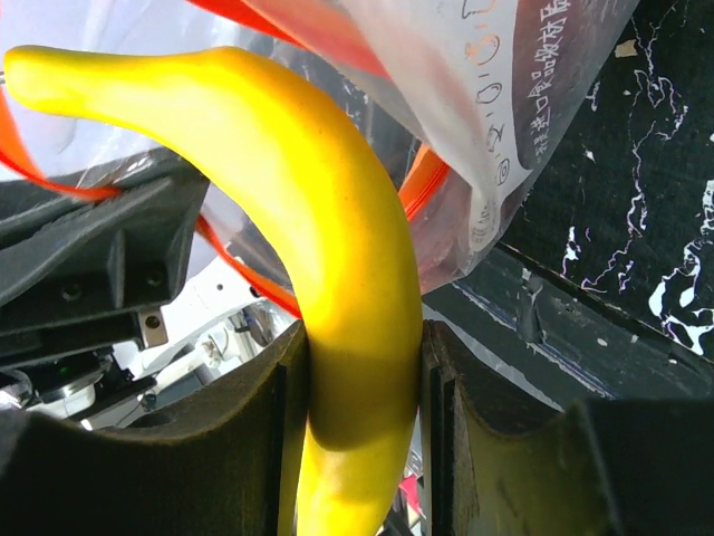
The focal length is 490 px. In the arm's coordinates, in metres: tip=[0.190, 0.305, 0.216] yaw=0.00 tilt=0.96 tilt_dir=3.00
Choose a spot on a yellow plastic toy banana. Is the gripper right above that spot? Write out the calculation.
Yellow plastic toy banana: at (214, 101)
Going straight down, the gripper lands at: (702, 147)
Error right in the picture ≈ -0.021 m
Error up in the picture ≈ 0.071 m
Picture right, in the arm's axes = (cos(yaw), sin(yaw)) = (cos(0.00), sin(0.00)) = (1.000, 0.000)
Picture up, in the arm's axes = (-sin(yaw), cos(yaw)) = (0.000, 1.000)
Move = error right × picture right + error up × picture up = -0.021 × (1.000, 0.000) + 0.071 × (0.000, 1.000) = (-0.021, 0.071) m
Target = tip + move = (0.190, 0.305) + (-0.021, 0.071) = (0.169, 0.376) m
Distance to move = √((-0.021)² + 0.071²) = 0.074 m
Lined up (within 0.02 m)? 0.074 ≥ 0.02, so no
